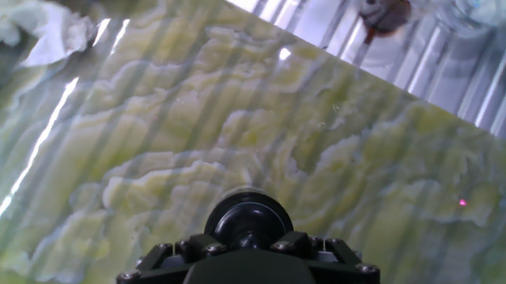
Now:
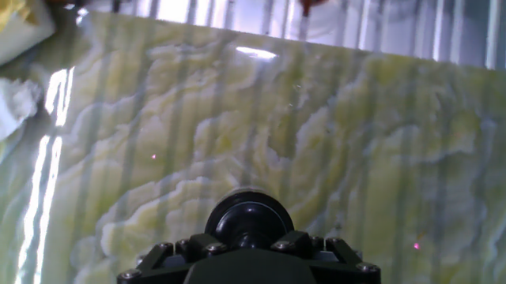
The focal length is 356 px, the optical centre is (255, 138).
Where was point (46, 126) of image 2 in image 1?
[89, 66]
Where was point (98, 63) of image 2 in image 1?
[157, 23]
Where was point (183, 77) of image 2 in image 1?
[233, 63]
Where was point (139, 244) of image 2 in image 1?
[139, 206]
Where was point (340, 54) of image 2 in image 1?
[388, 90]
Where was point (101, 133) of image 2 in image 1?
[139, 90]
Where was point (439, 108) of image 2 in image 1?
[466, 173]
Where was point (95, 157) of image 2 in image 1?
[125, 110]
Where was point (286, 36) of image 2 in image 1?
[342, 57]
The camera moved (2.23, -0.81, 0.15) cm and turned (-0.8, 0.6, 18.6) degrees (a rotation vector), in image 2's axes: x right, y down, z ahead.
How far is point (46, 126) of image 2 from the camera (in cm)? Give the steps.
In image 1: (89, 66)
Lens distortion: small
Corrected for the turn = (89, 66) rotated by (0.8, -0.6, -18.6) degrees = (69, 118)
Parallax in x = 69 − 46 = 23 px
Pixels from centre = 69 − 255 = -186 px
Depth = (focal length × move right − pixels from centre × move ahead) ÷ parallax = (356 × 2.23 − (-186) × 0.15) ÷ 23 = (793.88 − (-27.9)) ÷ 23 = 821.78 ÷ 23 = 35.7 cm
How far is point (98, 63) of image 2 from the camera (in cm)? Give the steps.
In image 1: (157, 23)
Lens distortion: small
Corrected for the turn = (157, 23) rotated by (0.8, -0.6, -18.6) degrees = (120, 55)
Parallax in x = 120 − 98 = 22 px
Pixels from centre = 120 − 255 = -135 px
Depth = (focal length × move right − pixels from centre × move ahead) ÷ parallax = (356 × 2.23 − (-135) × 0.15) ÷ 22 = (793.88 − (-20.25)) ÷ 22 = 814.13 ÷ 22 = 37.0 cm
